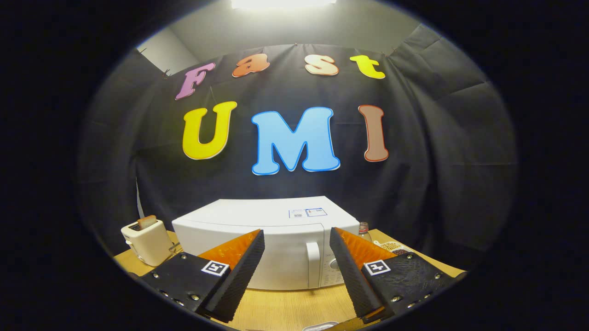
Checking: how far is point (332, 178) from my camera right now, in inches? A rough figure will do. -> 23 in.
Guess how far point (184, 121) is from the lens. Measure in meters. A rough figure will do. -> 0.58 m.
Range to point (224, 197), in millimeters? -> 583 mm.
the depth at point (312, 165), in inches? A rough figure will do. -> 23 in.
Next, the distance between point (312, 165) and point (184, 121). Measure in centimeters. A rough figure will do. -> 70 cm.
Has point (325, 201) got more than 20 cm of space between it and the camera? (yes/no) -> Yes.
